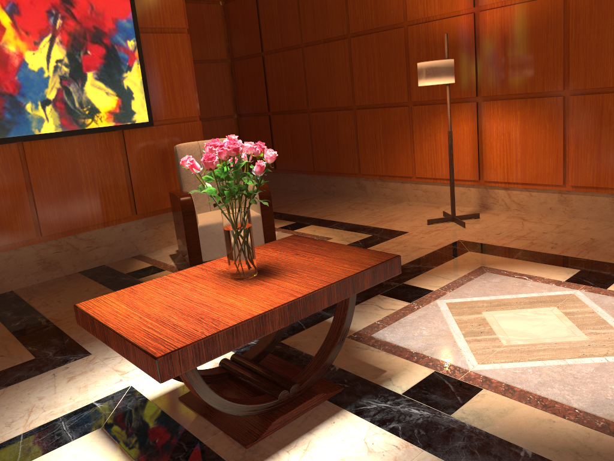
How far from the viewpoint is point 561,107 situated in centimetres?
445

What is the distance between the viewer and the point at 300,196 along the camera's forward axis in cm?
687

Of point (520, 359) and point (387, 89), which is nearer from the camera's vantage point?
point (520, 359)

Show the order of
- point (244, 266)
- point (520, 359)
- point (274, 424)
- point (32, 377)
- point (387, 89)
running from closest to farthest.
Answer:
point (274, 424) → point (244, 266) → point (520, 359) → point (32, 377) → point (387, 89)

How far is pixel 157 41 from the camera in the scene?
4.71 metres

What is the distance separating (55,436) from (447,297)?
85.0 inches

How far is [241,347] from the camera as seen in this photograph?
9.15 ft

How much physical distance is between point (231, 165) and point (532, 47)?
11.2 ft

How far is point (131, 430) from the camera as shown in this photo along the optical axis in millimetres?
2161

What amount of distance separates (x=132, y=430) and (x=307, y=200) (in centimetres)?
460

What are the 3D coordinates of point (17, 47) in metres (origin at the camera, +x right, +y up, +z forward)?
(-2.14, 1.20, 3.93)

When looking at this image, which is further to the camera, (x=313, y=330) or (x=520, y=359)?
(x=313, y=330)

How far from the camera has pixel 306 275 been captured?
2188 mm

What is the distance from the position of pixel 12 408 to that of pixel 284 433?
4.30 ft

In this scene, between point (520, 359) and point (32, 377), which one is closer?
point (520, 359)

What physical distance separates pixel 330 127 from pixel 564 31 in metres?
2.89

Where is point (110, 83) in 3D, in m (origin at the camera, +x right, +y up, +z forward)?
(-1.63, 1.04, 4.41)

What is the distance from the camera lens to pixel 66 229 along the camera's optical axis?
4339mm

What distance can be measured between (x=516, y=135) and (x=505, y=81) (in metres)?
0.50

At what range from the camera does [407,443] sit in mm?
1910

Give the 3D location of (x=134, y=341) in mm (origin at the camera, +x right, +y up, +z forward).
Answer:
(-556, -427, 1714)

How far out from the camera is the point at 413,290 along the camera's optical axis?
3334 millimetres

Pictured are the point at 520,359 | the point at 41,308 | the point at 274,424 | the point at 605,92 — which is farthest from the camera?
the point at 605,92
